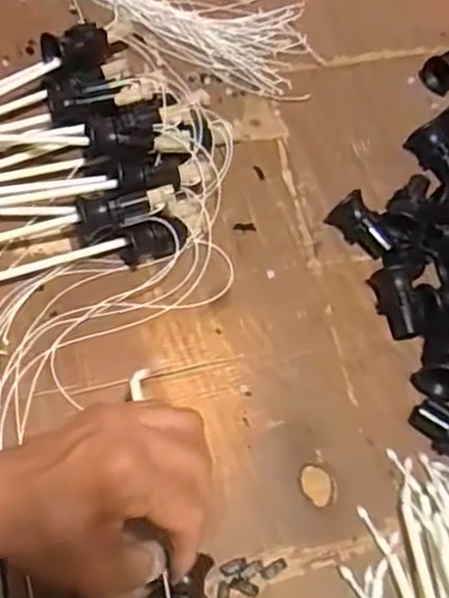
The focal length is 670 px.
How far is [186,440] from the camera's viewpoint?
32.5cm

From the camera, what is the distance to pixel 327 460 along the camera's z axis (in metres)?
0.43

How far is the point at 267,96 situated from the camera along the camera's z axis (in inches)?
21.32

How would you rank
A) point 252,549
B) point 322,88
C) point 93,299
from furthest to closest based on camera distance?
point 322,88, point 93,299, point 252,549

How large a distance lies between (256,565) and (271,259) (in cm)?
20.0

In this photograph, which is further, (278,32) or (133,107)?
(278,32)

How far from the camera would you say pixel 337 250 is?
1.634ft

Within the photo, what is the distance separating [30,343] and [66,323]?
2.7 centimetres

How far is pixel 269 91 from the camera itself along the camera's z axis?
1.780ft

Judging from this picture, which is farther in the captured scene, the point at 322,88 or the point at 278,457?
the point at 322,88

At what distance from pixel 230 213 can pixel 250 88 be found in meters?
0.12

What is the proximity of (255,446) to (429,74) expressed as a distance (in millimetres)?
334

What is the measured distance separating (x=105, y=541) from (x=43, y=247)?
22.7cm

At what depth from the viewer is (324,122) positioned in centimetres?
53.9

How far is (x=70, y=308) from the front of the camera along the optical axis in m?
0.44

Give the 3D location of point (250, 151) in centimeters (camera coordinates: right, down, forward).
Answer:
(1.8, -11.3, 51.8)

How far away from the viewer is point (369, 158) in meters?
0.54

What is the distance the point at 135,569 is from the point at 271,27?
44.4cm

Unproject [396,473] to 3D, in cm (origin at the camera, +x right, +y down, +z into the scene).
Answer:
(10.3, 10.7, 43.7)

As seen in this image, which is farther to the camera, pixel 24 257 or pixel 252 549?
pixel 24 257

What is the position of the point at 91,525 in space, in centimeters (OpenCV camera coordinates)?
(-5.7, 9.6, 28.8)

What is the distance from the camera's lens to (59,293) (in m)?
0.44

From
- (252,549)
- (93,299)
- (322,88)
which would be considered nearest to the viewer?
(252,549)
